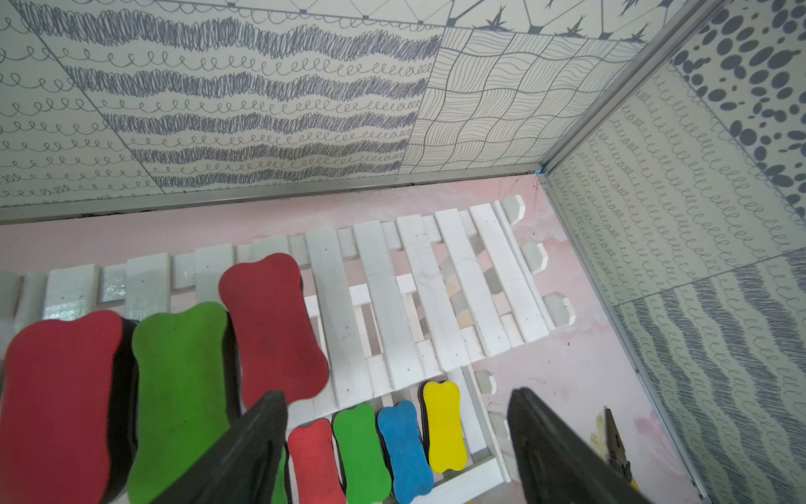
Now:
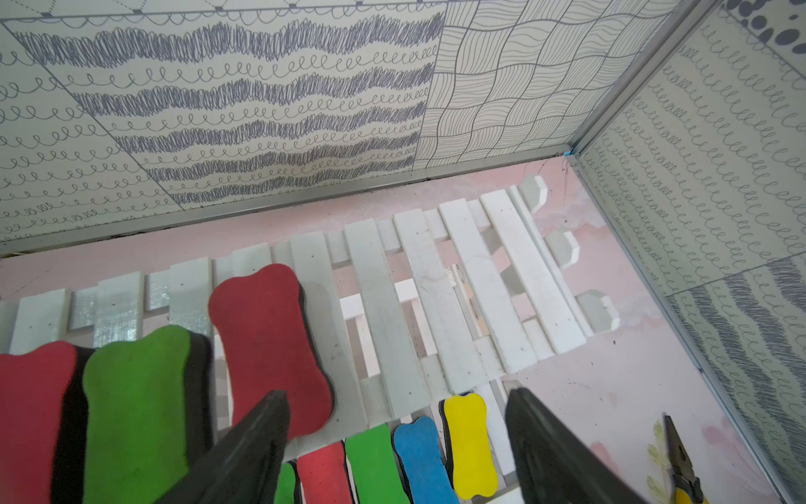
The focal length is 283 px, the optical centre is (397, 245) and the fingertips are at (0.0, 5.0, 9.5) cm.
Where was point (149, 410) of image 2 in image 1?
[193, 372]
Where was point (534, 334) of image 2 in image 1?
[509, 326]
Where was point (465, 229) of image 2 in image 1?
[456, 235]
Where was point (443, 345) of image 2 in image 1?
[436, 332]
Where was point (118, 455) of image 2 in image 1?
[168, 409]
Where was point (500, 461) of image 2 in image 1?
[468, 440]
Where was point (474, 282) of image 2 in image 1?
[462, 280]
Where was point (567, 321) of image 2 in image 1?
[535, 317]
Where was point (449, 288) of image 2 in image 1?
[442, 284]
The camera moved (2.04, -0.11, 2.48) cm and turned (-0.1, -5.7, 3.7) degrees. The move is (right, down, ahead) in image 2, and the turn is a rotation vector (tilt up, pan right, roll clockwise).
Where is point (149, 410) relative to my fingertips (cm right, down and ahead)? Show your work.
In image 1: (193, 372)
Lens distortion: small
Corrected for the turn = (193, 372) rotated by (0.1, 5.7, -3.7) degrees = (241, 375)
Parallax in x = 241 - 149 = 92 px
Pixels from centre = 241 - 397 = -156 px
Depth = (focal length * move right - pixels from centre * move ahead) / parallax = (283 * 2.04 - (-156) * 2.48) / 92 = (577.32 - (-386.88)) / 92 = 964.2 / 92 = 10.5 cm
Right of the camera: about -9.2 cm
Down from the camera: about 5.7 cm
Offset = (right, down, depth) - fingertips = (-9.2, 5.7, 10.5) - (0.0, 5.0, 9.5) = (-9.2, 0.7, 1.0) cm
Between the fingers? no
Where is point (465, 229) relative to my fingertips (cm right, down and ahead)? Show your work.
In image 1: (456, 235)
Lens distortion: small
Corrected for the turn = (456, 235) rotated by (0.1, 5.7, -3.7) degrees = (485, 229)
Parallax in x = 485 - 465 = 20 px
Pixels from centre = 485 - 397 = 88 px
Depth = (focal length * move right - pixels from centre * move ahead) / parallax = (283 * 2.04 - 88 * 2.48) / 20 = (577.32 - 218.24) / 20 = 359.08 / 20 = 18.0 cm
Right of the camera = (x - centre x) * depth / focal length = (465 - 397) * 18.0 / 283 = 4.3 cm
Down from the camera = (y - centre y) * depth / focal length = (229 - 245) * 18.0 / 283 = -1.0 cm
Offset = (right, down, depth) - fingertips = (4.3, -1.0, 18.0) - (0.0, 5.0, 9.5) = (4.3, -6.0, 8.5) cm
Between the fingers? no
